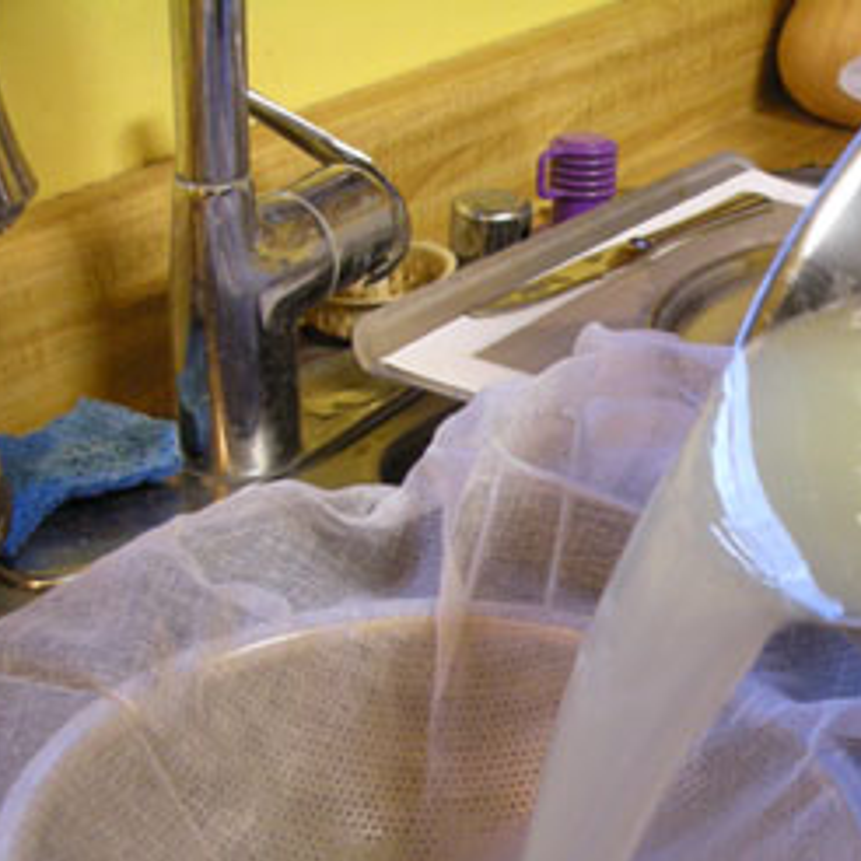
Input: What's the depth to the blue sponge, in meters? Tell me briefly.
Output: Around 1.22 meters.
